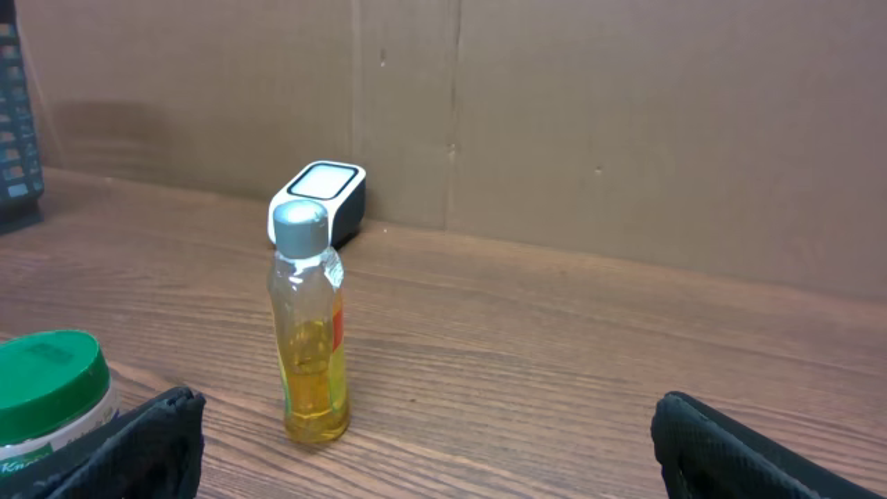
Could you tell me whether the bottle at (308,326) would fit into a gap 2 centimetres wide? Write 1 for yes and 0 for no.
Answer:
0
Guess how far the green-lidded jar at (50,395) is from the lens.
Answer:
around 22.6 centimetres
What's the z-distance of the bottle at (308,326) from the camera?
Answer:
around 27.2 centimetres
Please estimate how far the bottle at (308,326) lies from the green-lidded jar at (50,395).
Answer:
around 13.0 centimetres
